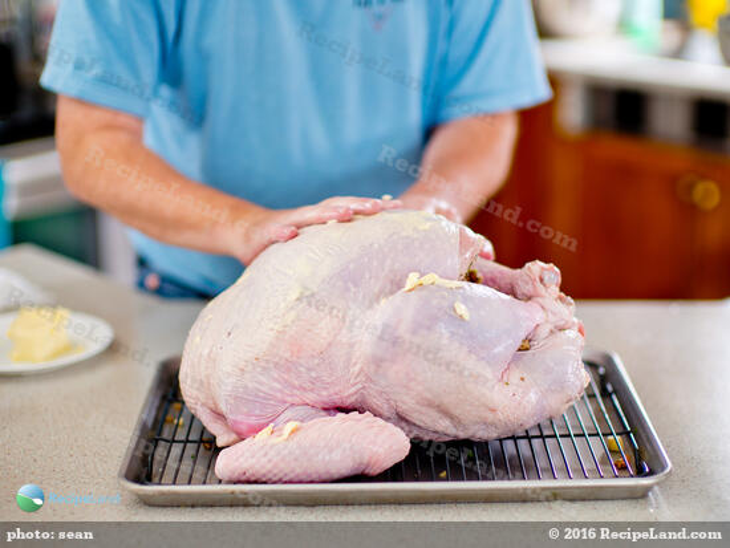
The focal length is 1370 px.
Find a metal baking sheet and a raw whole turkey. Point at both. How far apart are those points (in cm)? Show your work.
Metal baking sheet: at (430, 467), depth ≈ 110.2 cm
Raw whole turkey: at (376, 350), depth ≈ 110.0 cm
Offset in the image plane ≈ 10.4 cm
Depth offset = 110.2 - 110.0 = 0.2 cm
Total distance = sqrt(offset in the image plane^2 + depth offset^2) = sqrt(10.4^2 + 0.2^2) = 10.4 cm
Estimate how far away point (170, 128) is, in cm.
152.6
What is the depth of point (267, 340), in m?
1.105
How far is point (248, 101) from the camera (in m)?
1.444
